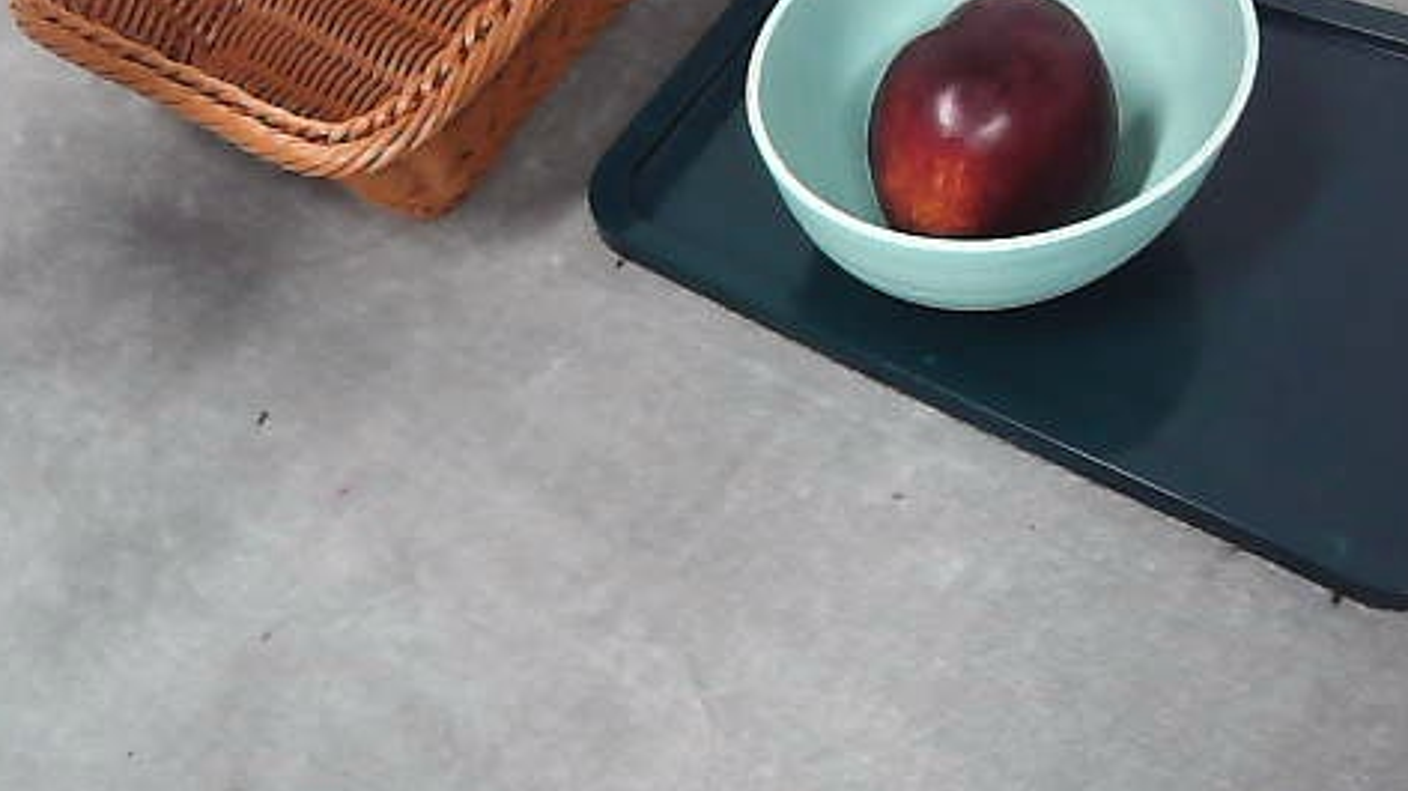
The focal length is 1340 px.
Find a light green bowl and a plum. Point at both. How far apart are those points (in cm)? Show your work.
Light green bowl: pixel (1158, 19), depth ≈ 35.0 cm
Plum: pixel (991, 111), depth ≈ 32.9 cm
Gap across the image ≈ 5.9 cm
Depth gap = 35.0 - 32.9 = 2.1 cm
Straight-line distance = √(gap across the image² + depth gap²) = √(5.9² + 2.1²) = 6.3 cm
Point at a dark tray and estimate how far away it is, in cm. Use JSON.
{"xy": [1343, 317], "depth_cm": 34.0}
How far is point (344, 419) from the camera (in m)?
0.41
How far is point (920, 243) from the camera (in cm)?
32.1
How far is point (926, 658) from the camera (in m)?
0.33
